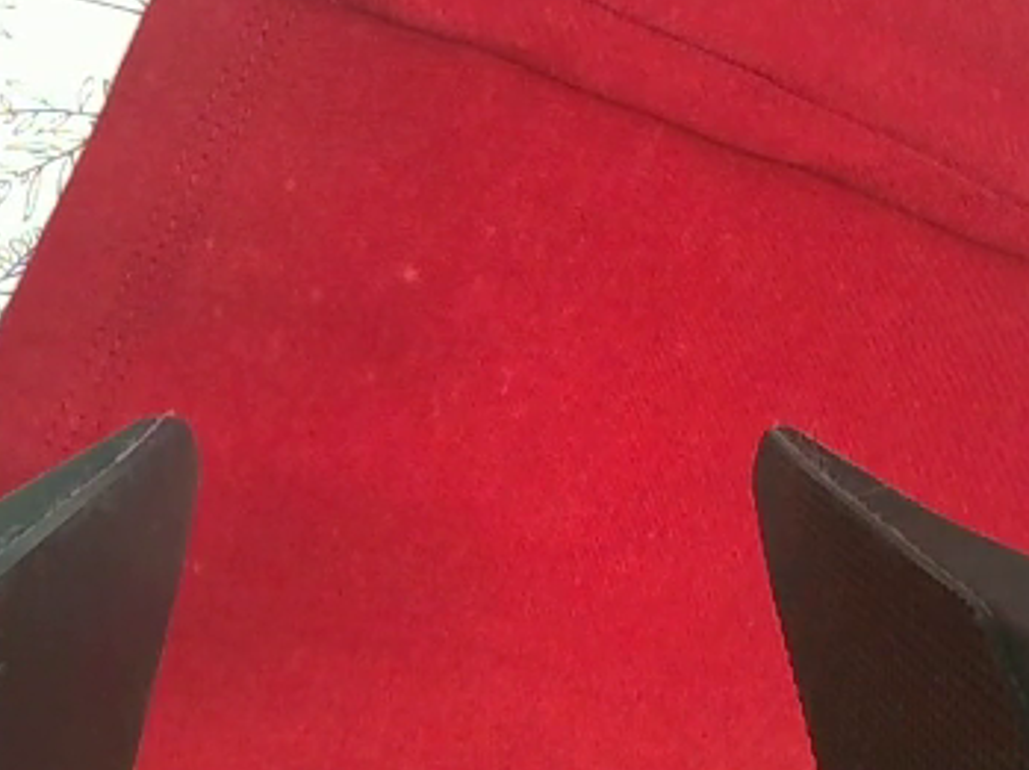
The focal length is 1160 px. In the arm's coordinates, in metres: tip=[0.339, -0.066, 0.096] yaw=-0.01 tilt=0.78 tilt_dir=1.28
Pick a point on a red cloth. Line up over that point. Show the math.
Red cloth: at (856, 19)
Spot straight below the gripper: (362, 348)
Error right in the image ≈ 0.100 m
Error up in the image ≈ 0.065 m
Image right, in the arm's axes = (cos(yaw), sin(yaw)) = (cos(-0.01), sin(-0.01)) = (1.000, -0.010)
Image up, in the arm's axes = (-sin(yaw), cos(yaw)) = (0.010, 1.000)
Move = error right * image right + error up * image up = 0.100 * (1.000, -0.010) + 0.065 * (0.010, 1.000) = (0.101, 0.064) m
Target = tip + move = (0.339, -0.066) + (0.101, 0.064) = (0.440, -0.002) m
Length of the move = sqrt(0.101^2 + 0.064^2) = 0.120 m
Lined up already (within 0.02 m)? 0.120 >= 0.02, so no
